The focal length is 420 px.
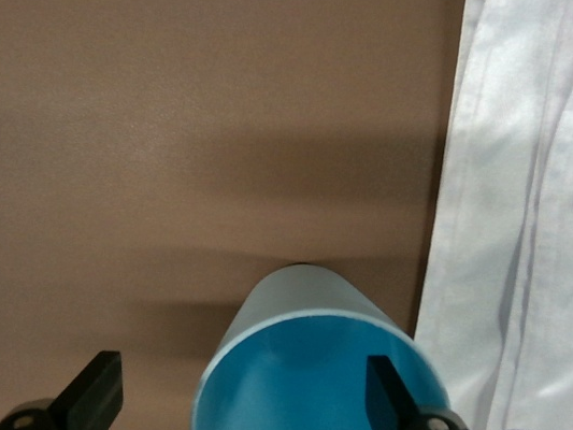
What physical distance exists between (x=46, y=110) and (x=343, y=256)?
15.1 centimetres

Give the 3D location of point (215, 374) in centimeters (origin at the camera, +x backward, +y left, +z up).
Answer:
(-15.3, 2.6, -5.9)

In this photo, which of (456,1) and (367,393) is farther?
(456,1)

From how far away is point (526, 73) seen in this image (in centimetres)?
18.3

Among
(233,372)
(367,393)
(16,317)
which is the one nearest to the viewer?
(367,393)

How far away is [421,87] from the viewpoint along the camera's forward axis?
0.187m

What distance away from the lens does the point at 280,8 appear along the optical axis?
180 millimetres

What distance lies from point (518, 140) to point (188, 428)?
8.24 inches

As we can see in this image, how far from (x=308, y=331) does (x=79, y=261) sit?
0.114m

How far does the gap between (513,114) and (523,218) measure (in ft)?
0.156

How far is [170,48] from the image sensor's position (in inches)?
7.11

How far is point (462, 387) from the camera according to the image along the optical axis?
8.12 inches

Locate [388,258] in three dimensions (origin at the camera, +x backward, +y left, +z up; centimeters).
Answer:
(-19.8, -4.8, -2.0)

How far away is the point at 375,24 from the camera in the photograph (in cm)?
18.2

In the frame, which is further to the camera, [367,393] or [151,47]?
[151,47]

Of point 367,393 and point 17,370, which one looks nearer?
point 367,393

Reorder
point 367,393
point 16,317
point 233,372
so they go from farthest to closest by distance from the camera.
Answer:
point 16,317, point 233,372, point 367,393

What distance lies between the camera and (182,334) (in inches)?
7.88

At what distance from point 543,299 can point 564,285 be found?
12mm

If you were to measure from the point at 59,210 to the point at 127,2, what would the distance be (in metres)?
0.098

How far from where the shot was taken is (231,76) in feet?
0.601

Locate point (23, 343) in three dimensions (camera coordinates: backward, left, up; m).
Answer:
(-0.198, 0.130, -0.063)

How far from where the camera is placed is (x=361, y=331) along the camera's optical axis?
197 millimetres
